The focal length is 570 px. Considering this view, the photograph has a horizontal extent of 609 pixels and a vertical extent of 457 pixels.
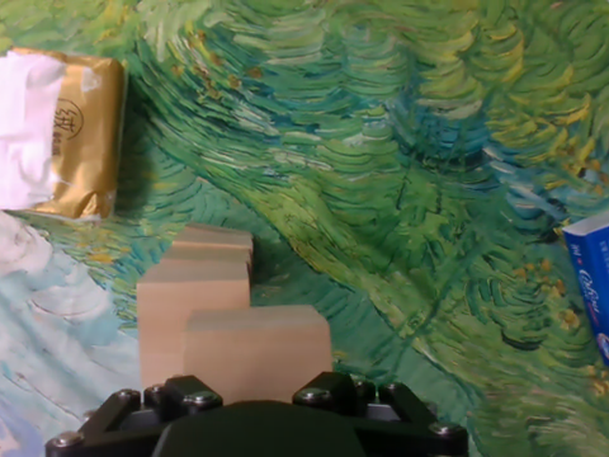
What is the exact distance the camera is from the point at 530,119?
0.56 meters

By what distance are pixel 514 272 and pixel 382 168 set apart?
6.49 inches

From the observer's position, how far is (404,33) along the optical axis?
538mm

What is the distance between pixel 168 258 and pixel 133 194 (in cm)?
17.7

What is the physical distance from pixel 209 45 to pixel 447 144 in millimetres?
241

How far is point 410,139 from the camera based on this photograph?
1.801 ft

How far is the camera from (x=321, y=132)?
53.9cm

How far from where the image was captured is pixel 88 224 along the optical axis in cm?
51.8

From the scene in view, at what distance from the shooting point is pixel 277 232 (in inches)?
21.31

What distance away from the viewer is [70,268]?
52.1 centimetres

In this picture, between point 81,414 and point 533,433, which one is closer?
point 81,414

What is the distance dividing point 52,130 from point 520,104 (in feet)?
1.39

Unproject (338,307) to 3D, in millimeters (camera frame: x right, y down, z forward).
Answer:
(32, 76, 555)

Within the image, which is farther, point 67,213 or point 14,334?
point 14,334

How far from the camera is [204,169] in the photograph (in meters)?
0.53

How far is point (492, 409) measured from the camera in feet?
1.91

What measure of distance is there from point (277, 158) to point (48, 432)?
0.34 metres

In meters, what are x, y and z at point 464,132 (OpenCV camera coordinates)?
(0.152, -0.091, 0.555)

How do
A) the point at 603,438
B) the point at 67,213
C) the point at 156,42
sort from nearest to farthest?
the point at 67,213, the point at 156,42, the point at 603,438

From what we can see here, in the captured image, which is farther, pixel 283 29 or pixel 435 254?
pixel 435 254

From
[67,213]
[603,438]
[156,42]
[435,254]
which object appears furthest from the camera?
[603,438]

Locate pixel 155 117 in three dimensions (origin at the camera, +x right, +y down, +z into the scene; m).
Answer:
(-0.137, -0.102, 0.518)

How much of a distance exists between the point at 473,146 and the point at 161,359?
1.235ft
